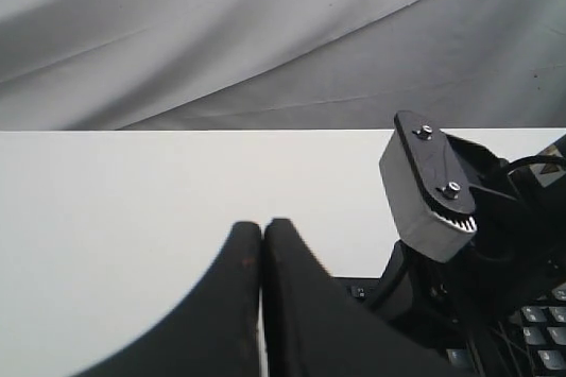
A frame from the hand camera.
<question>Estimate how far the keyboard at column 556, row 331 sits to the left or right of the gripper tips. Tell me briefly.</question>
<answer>Close to 19.2 cm to the right.</answer>
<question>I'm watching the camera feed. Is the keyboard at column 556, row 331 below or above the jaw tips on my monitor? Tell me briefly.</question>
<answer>In the photo, the keyboard at column 556, row 331 is below the jaw tips.</answer>
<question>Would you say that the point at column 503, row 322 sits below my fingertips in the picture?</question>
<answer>Yes.</answer>
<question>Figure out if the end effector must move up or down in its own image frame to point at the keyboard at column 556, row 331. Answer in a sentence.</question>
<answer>Nudge it down.</answer>
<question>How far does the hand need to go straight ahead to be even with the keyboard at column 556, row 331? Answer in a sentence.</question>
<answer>It's 17.5 cm.</answer>
